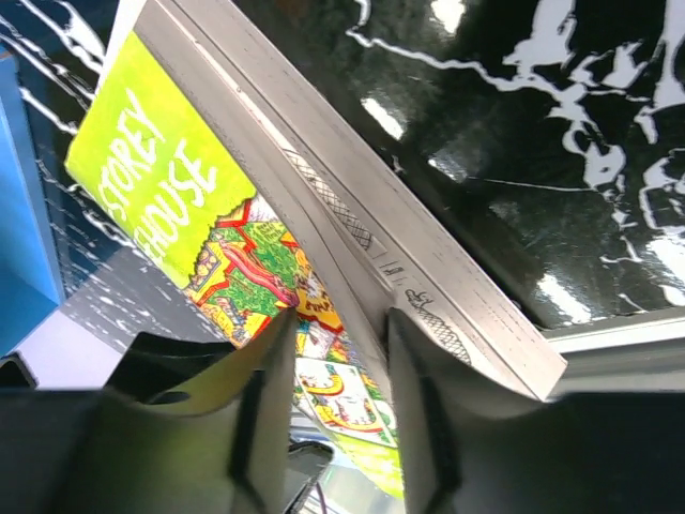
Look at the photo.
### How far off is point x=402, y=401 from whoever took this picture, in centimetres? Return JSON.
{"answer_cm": 10.9}

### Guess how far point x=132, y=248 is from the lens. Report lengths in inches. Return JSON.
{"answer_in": 12.1}

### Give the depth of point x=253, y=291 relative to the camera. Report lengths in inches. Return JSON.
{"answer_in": 5.8}

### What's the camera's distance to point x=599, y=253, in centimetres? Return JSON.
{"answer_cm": 12.1}

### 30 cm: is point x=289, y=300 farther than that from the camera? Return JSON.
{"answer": false}

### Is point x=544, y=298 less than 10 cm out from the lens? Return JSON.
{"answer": false}

